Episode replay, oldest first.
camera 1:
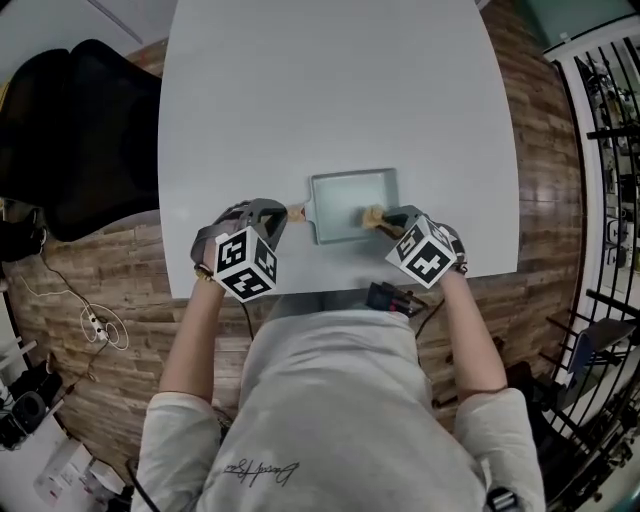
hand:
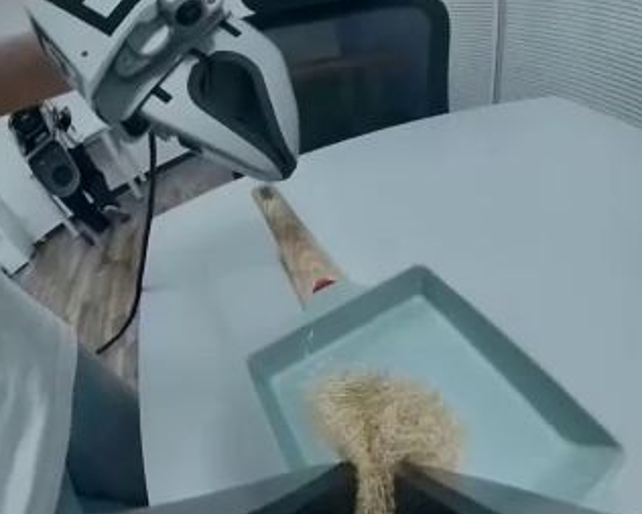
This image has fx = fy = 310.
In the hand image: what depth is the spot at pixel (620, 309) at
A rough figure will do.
Around 16 centimetres.
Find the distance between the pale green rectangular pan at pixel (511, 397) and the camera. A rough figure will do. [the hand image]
Around 15 centimetres.
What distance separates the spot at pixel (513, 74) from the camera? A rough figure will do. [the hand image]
Around 102 centimetres.
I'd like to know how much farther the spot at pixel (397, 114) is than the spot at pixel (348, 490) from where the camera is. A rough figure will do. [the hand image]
Around 52 centimetres.
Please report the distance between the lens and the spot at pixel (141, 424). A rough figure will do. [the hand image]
Around 20 centimetres.
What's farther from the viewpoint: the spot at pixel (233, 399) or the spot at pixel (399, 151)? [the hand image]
The spot at pixel (399, 151).
